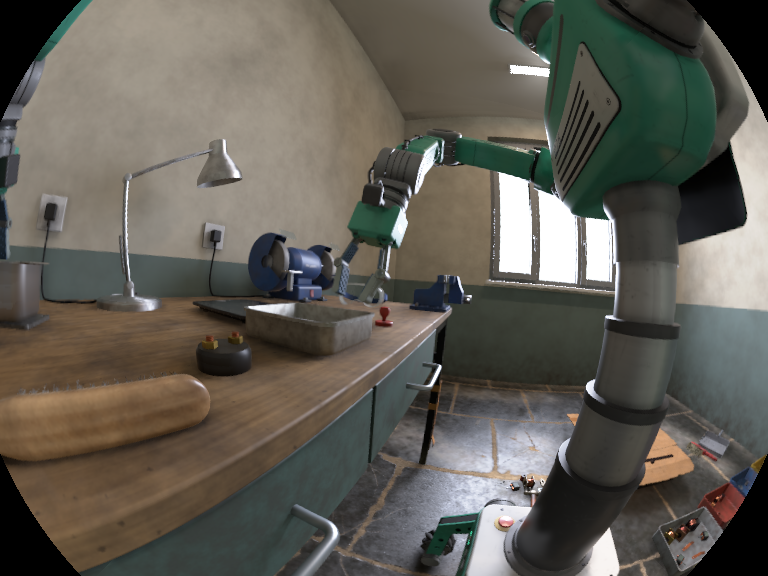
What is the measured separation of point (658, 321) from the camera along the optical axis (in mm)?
164

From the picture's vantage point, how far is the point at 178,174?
1.741 ft

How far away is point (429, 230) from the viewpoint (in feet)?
7.84

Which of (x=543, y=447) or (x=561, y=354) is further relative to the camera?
(x=561, y=354)

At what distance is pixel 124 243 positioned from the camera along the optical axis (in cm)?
32.0

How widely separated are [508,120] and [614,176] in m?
2.72

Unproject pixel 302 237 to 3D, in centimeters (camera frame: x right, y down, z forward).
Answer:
(-39.5, -24.5, 116.1)

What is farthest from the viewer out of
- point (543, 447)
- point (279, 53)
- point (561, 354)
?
point (561, 354)

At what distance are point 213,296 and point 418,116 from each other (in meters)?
2.72

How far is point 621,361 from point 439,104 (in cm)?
275.7

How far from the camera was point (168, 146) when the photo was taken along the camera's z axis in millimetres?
469

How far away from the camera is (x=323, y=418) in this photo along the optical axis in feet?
0.53

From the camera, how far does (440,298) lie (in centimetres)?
85.6

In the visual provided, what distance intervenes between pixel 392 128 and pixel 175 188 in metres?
2.16

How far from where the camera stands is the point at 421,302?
34.65 inches

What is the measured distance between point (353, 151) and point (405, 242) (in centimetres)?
114.7

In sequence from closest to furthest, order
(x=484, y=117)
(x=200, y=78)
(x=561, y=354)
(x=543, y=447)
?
1. (x=200, y=78)
2. (x=543, y=447)
3. (x=561, y=354)
4. (x=484, y=117)

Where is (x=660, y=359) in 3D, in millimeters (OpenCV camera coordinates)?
(317, 82, 153)

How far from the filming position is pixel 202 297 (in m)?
0.65

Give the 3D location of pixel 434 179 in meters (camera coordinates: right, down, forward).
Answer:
(0.513, -1.102, 2.363)

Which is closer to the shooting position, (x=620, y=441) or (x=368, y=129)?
(x=620, y=441)

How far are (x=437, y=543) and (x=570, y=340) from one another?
2181 millimetres
